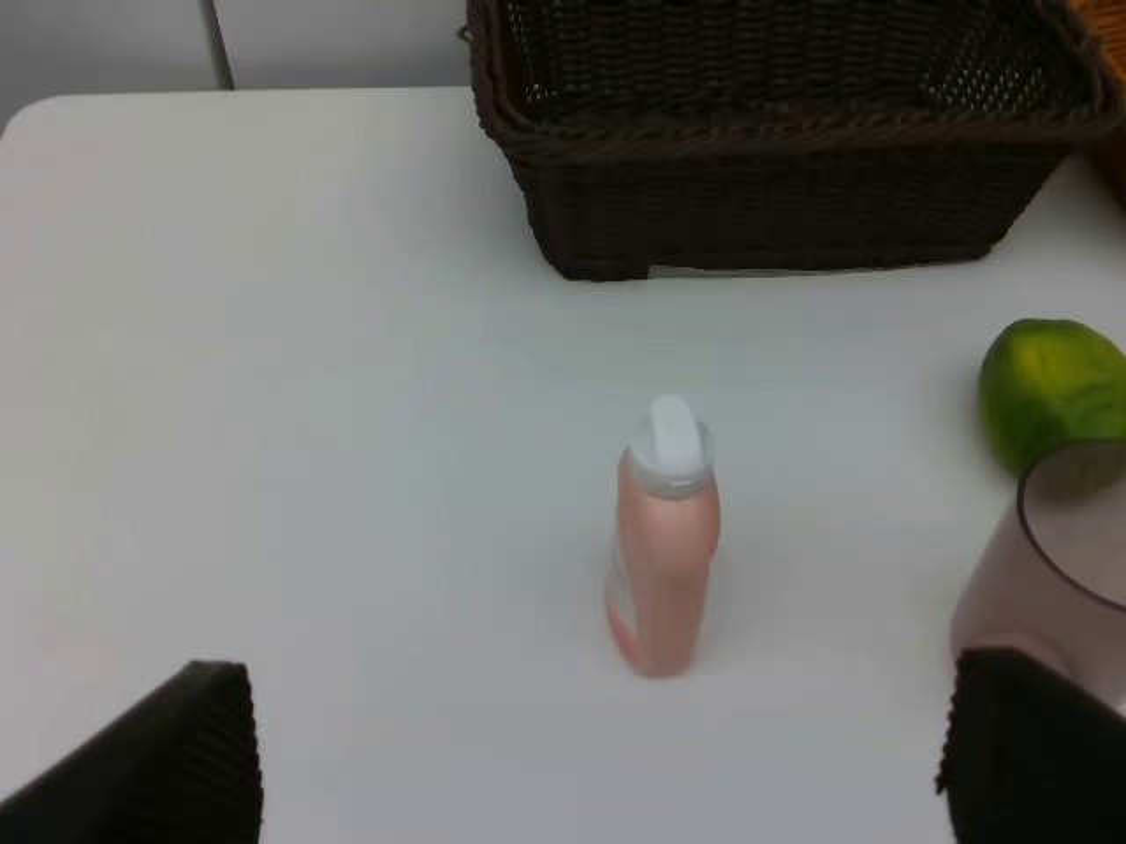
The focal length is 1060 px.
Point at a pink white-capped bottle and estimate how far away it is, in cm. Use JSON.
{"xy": [667, 563], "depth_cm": 34.5}
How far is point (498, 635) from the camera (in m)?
0.412
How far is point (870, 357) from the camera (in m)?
0.511
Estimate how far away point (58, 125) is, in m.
0.606
